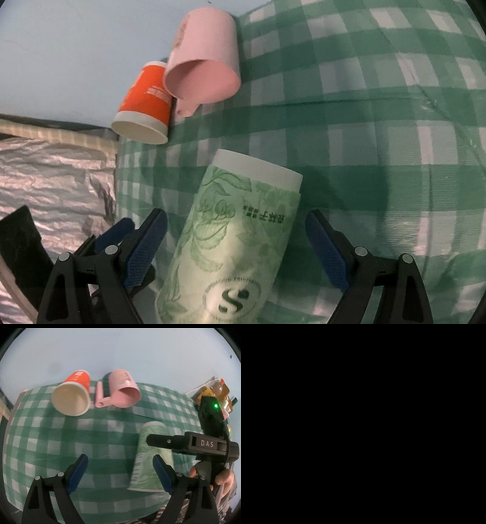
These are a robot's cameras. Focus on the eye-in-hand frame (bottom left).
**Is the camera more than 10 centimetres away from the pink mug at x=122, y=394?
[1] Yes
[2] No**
[1] Yes

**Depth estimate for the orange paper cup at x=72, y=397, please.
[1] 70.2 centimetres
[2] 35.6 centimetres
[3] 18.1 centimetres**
[3] 18.1 centimetres

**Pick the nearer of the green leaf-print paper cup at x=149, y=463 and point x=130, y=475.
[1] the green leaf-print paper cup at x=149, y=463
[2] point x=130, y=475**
[1] the green leaf-print paper cup at x=149, y=463

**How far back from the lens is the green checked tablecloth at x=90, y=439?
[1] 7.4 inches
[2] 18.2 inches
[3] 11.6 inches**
[1] 7.4 inches

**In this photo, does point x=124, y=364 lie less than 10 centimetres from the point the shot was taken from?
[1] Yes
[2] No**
[2] No

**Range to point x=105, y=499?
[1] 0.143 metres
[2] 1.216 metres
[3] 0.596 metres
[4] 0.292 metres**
[1] 0.143 metres

